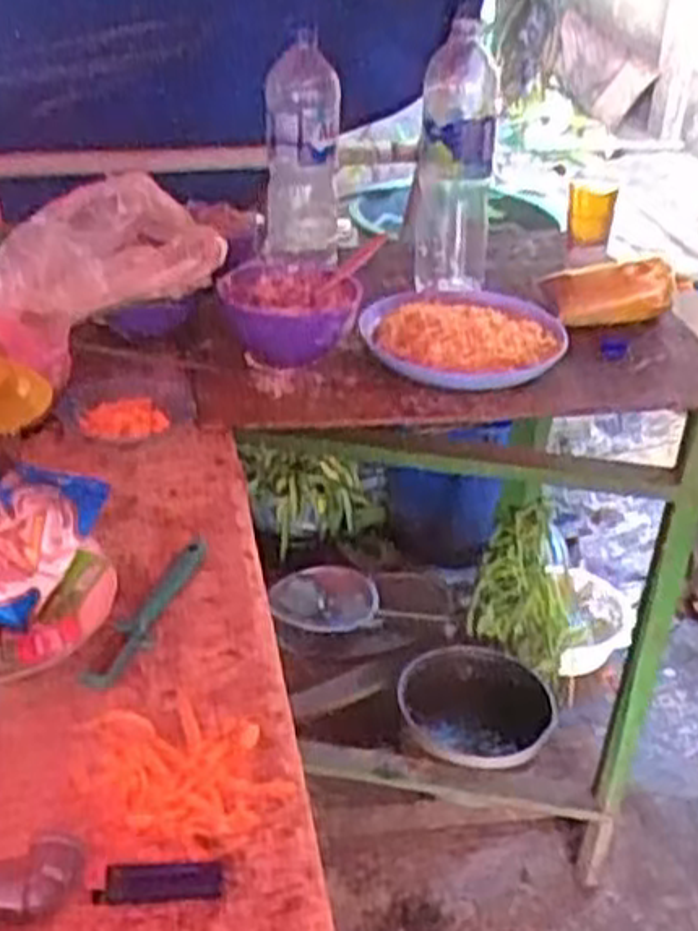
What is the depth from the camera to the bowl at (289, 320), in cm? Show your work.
Edge pixels: (216, 295), (363, 295)
Actual size across the view ≈ 15.9 cm
Size in pixels = 363 - 216 = 147 px
Focal length ≈ 1130 px
Depth = focal length × actual size / size in pixels = 1130 × 15.9 / 147 = 122.2 cm
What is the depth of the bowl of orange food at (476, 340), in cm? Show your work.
Edge pixels: (361, 337), (569, 337)
Actual size across the view ≈ 22.8 cm
Size in pixels = 569 - 361 = 208 px
Depth = focal length × actual size / size in pixels = 1130 × 22.8 / 208 = 123.9 cm
